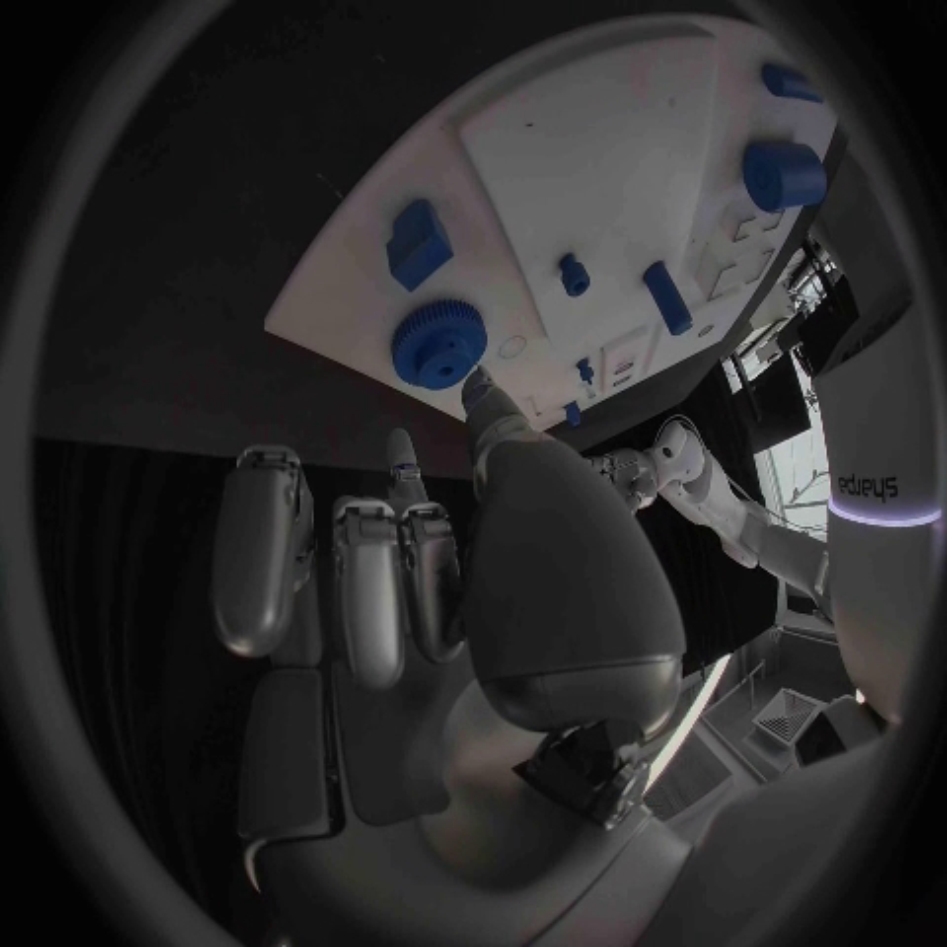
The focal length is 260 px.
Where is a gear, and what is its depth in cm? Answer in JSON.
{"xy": [440, 346], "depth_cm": 14.4}
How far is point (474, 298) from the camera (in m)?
0.14
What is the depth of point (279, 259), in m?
0.09
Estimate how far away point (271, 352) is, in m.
0.13
